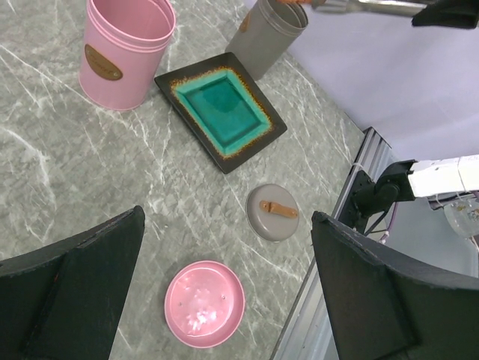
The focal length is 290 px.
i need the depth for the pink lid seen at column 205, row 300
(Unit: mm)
420 millimeters

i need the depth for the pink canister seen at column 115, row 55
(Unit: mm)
365 millimeters

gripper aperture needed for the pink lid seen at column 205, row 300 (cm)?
11.2 centimeters

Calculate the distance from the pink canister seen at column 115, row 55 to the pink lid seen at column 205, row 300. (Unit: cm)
34.9 centimeters

